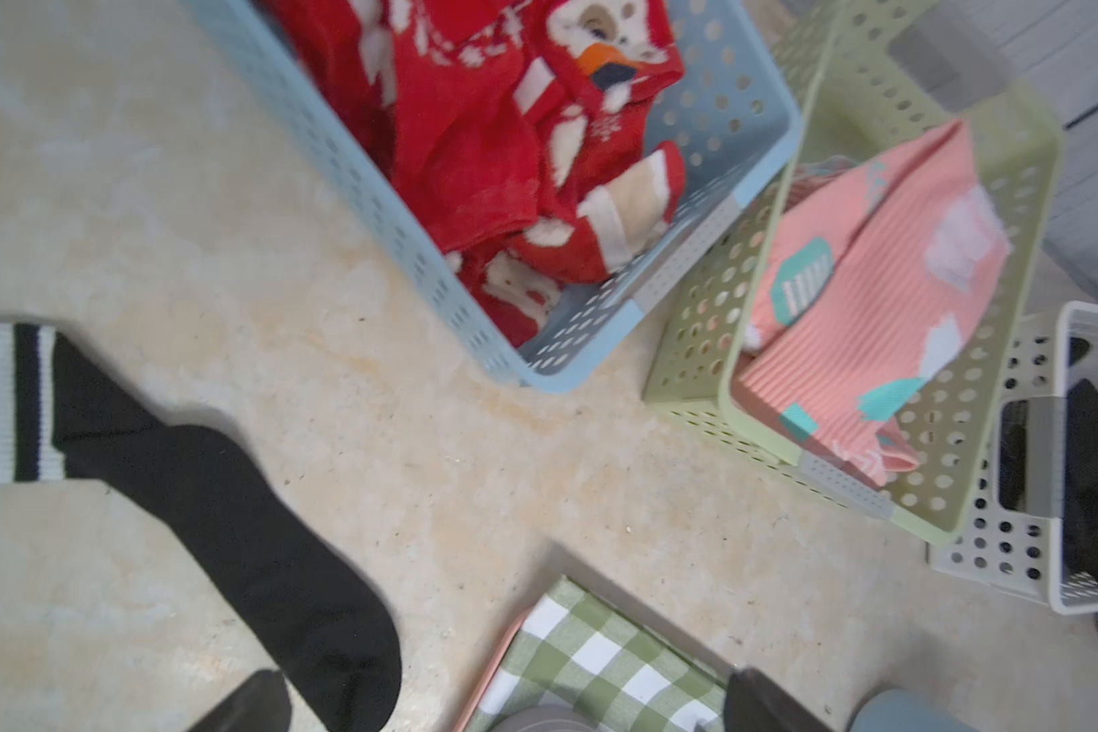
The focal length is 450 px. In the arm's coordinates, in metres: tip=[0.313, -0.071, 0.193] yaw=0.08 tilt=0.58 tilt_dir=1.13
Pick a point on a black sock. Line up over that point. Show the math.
Black sock: at (9, 410)
Going straight down, the gripper lands at: (399, 529)
Gap right in the image: about -0.177 m
Gap up in the image: about 0.062 m
Image right, in the arm's axes = (cos(yaw), sin(yaw)) = (cos(0.08), sin(0.08)) = (0.997, 0.080)
Image up, in the arm's axes = (-sin(yaw), cos(yaw)) = (-0.080, 0.997)
Move = gap right * image right + gap up * image up = -0.177 * (0.997, 0.080) + 0.062 * (-0.080, 0.997) = (-0.181, 0.048) m
Target = tip + move = (0.313, -0.071) + (-0.181, 0.048) = (0.132, -0.023) m
Distance to move = sqrt((-0.181)^2 + 0.048^2) = 0.187 m
Lined up already (within 0.02 m)? 0.187 >= 0.02, so no
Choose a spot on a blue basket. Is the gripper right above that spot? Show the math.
Blue basket: at (730, 115)
Going straight down, the gripper lands at: (399, 529)
Gap right in the image: about 0.181 m
Gap up in the image: about 0.222 m
Image right, in the arm's axes = (cos(yaw), sin(yaw)) = (cos(0.08), sin(0.08)) = (0.997, 0.080)
Image up, in the arm's axes = (-sin(yaw), cos(yaw)) = (-0.080, 0.997)
Move = gap right * image right + gap up * image up = 0.181 * (0.997, 0.080) + 0.222 * (-0.080, 0.997) = (0.163, 0.236) m
Target = tip + move = (0.313, -0.071) + (0.163, 0.236) = (0.476, 0.165) m
Distance to move = sqrt(0.163^2 + 0.236^2) = 0.287 m
Lined up (within 0.02 m)? 0.287 >= 0.02, so no
